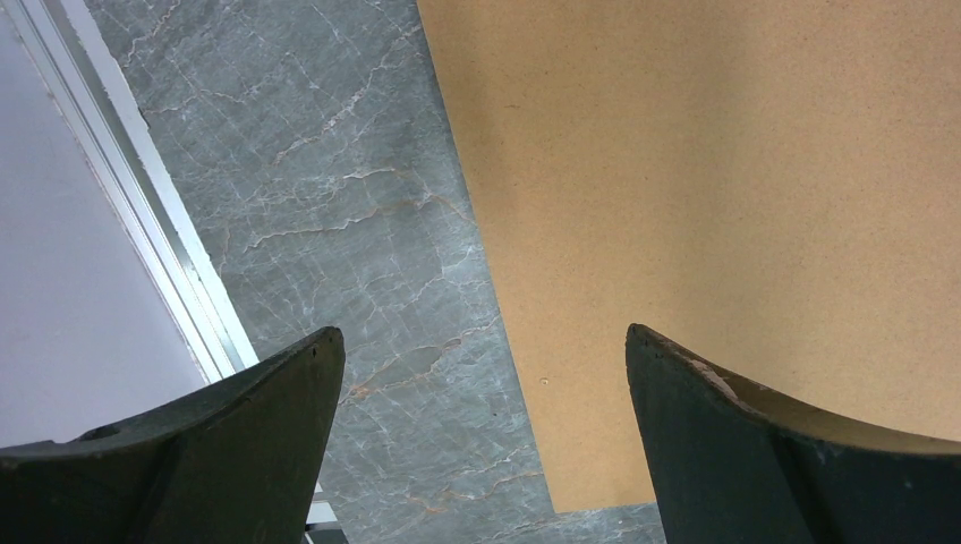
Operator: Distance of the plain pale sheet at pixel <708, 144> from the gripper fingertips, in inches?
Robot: 5.4 inches.
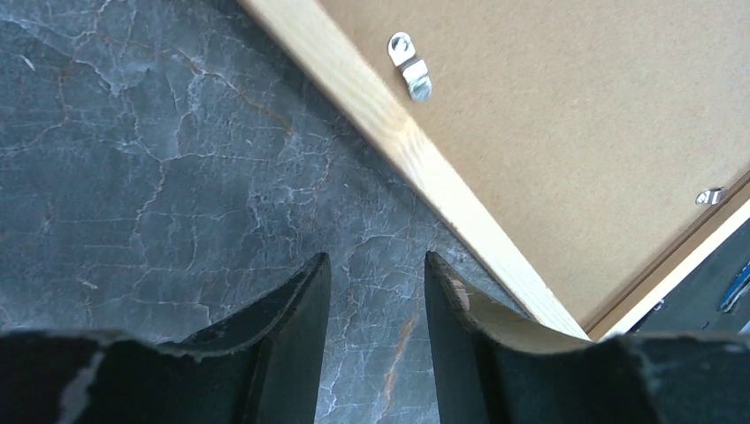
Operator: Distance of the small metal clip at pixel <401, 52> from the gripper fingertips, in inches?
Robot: 3.0 inches.
